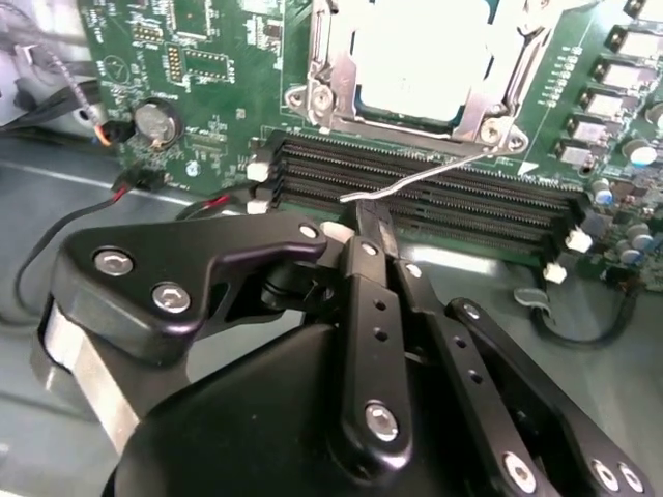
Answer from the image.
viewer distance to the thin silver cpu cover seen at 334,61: 156 mm
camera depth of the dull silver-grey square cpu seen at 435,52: 145 mm
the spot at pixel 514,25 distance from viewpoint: 136 mm
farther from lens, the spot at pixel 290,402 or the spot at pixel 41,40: the spot at pixel 41,40
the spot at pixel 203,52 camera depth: 170 mm
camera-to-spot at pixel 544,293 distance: 195 mm
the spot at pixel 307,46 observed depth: 160 mm
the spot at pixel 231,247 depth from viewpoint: 92 mm
